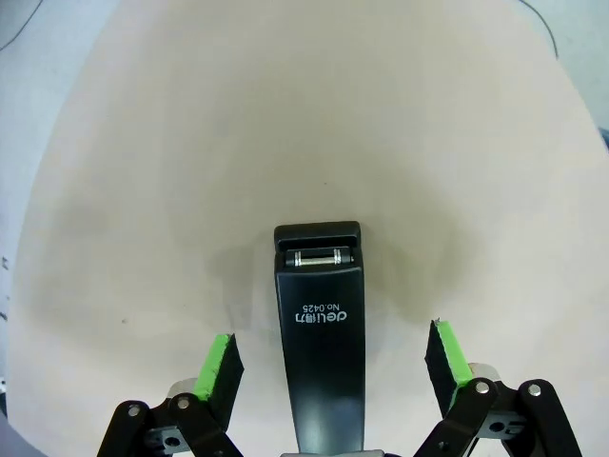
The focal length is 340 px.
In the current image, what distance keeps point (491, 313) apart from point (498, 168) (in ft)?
0.243

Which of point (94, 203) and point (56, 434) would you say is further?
point (56, 434)

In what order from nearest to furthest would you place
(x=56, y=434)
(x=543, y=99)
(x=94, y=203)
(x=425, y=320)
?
(x=543, y=99) → (x=94, y=203) → (x=425, y=320) → (x=56, y=434)

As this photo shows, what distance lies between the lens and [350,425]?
0.123 metres

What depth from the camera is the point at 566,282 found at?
0.146 metres

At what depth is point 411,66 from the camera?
0.105 m

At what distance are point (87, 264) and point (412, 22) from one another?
0.174m

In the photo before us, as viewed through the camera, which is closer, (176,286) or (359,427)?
(359,427)

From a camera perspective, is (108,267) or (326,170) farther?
(108,267)

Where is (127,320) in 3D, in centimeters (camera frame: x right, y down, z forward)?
(-9.5, 3.8, 15.8)

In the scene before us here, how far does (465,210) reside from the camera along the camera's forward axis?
0.423ft

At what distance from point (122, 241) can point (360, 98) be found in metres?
0.115

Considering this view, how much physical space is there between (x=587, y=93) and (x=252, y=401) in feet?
0.765

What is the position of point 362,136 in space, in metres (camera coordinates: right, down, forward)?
(0.018, -0.039, 0.117)

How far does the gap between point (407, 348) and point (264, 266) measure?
3.30 inches

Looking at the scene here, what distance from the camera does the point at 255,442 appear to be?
0.680 ft

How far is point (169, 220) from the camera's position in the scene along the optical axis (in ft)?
0.435

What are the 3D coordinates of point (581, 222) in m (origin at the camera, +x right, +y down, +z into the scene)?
(0.131, -0.012, 0.130)

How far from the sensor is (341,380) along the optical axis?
115mm

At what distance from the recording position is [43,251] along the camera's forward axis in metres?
0.140

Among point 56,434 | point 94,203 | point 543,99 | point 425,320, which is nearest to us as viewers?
point 543,99

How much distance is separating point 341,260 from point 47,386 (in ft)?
0.839

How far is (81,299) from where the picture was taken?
15.3 centimetres
